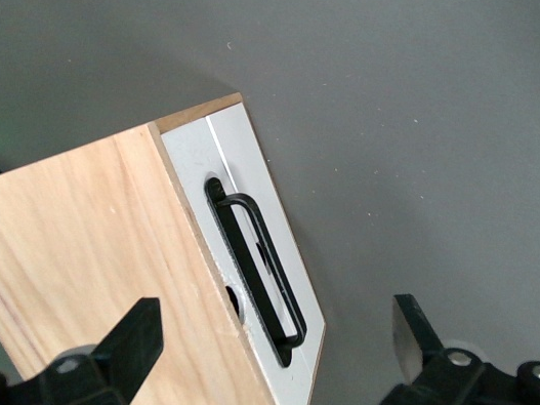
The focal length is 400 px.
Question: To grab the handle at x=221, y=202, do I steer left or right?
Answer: left

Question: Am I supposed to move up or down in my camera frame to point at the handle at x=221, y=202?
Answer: up

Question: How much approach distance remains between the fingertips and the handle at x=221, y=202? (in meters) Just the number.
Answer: 0.193

